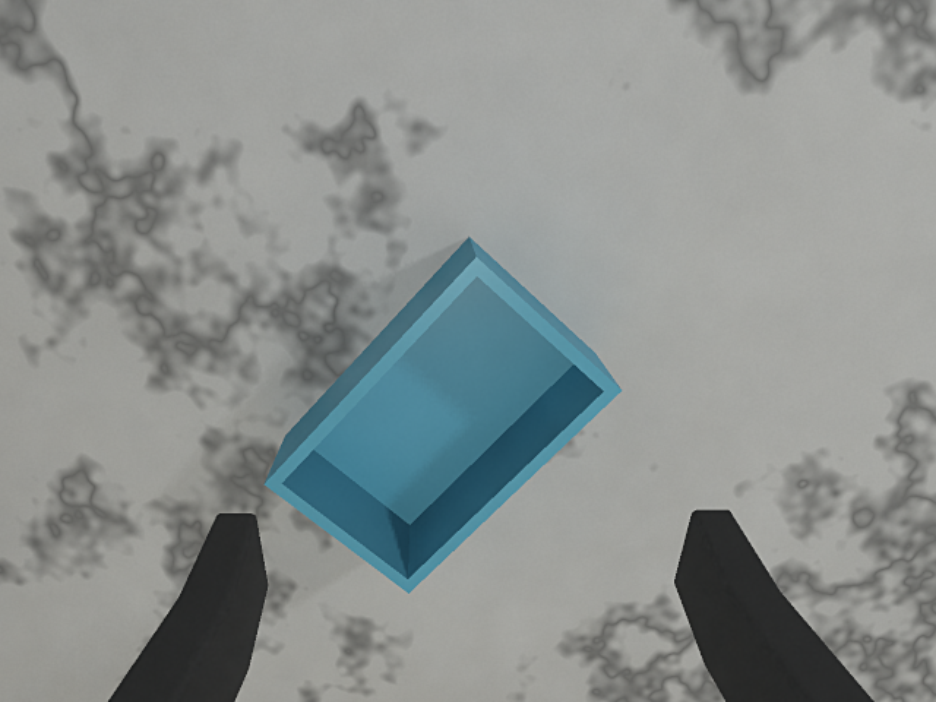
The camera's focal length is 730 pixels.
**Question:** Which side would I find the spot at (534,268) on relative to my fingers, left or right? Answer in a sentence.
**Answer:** The spot at (534,268) lies to the gripper's right.

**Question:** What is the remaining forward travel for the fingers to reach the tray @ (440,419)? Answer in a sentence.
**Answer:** Looking down the gripper's axis, the fingertips are behind the tray @ (440,419) by 3.8 in.

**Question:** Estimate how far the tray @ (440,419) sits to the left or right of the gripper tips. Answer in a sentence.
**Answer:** To be in line with the tray @ (440,419), the fingertips should slide 0.2 in to the left.

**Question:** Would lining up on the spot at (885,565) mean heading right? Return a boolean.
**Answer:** true

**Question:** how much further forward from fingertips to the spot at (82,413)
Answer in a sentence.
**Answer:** Only counting the approach direction, the spot at (82,413) is forward of the fingertip plane by 3.9 in.

